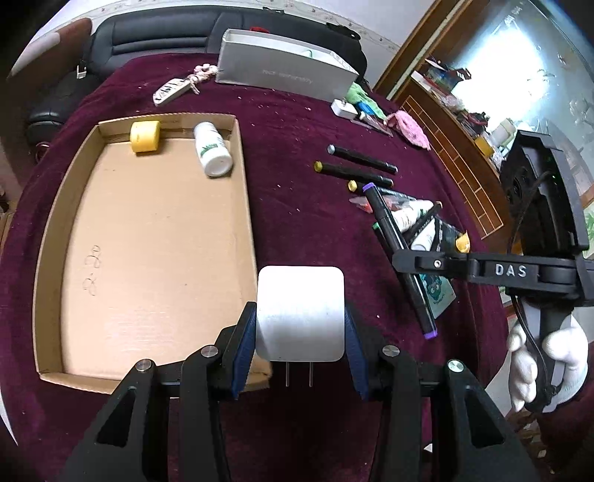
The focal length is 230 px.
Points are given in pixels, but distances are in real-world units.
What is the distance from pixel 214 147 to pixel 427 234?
0.313 metres

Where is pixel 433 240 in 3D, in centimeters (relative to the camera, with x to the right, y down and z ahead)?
(21.1, -1.6, 30.9)

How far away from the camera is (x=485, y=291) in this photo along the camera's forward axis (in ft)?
1.145

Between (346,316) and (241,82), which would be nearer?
(346,316)

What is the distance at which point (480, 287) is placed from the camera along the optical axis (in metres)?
0.346

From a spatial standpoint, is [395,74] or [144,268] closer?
[144,268]

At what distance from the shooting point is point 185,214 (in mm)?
209

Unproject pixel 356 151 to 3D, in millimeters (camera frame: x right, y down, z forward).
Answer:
(106, -182, 379)

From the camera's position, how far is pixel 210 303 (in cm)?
18.3

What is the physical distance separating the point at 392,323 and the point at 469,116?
1230 mm

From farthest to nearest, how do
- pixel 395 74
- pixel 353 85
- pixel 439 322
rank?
1. pixel 395 74
2. pixel 353 85
3. pixel 439 322

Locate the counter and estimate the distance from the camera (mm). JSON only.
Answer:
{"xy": [297, 156], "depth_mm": 312}

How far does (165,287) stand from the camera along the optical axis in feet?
0.568

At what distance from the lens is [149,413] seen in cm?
4.5

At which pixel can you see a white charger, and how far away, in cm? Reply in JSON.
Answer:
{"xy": [300, 313], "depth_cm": 10.9}

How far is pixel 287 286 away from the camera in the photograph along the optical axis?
114mm

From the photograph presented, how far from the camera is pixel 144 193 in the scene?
0.200 metres

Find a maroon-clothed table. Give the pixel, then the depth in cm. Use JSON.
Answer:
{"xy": [297, 193], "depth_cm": 27.9}

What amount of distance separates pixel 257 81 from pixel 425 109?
3.659 feet

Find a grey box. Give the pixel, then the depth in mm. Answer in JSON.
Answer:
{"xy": [286, 74], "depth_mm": 354}

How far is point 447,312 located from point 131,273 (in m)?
0.404

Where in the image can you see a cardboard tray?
(56, 237)
